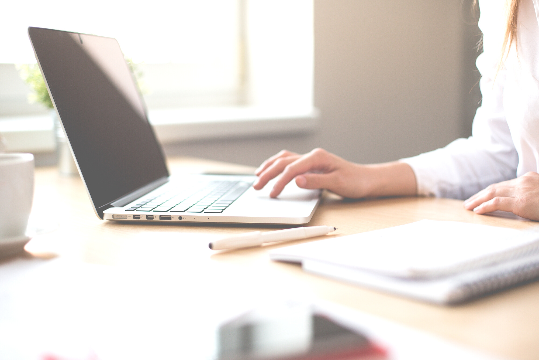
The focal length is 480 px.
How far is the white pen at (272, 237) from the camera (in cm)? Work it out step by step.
Opposite edges: (208, 246), (333, 226)
True size parallel to the image plane ≈ 13.9 cm
Size in the image = √((333 − 208)² + (246 − 226)²) = 127 px
Depth = focal length × true size ÷ size in the image = 480 × 13.9 ÷ 127 = 52.5 cm
